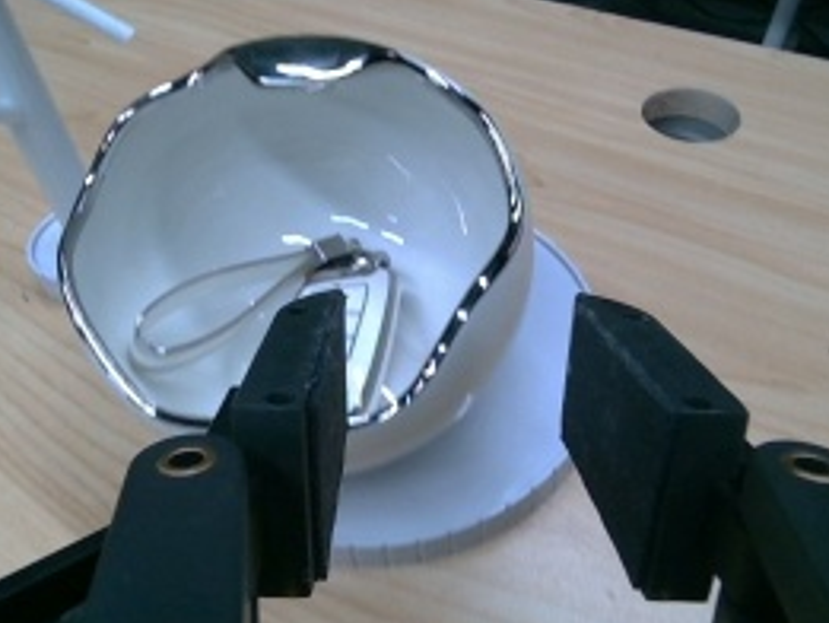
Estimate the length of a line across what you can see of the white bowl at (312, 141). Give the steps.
True size ≈ 13.3 cm
Edges: (85, 186), (522, 298)
Size in the image = sqrt((522 - 85)^2 + (298 - 186)^2) = 451 px
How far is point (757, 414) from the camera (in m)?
0.245
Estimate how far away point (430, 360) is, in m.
0.169
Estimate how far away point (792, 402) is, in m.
0.248
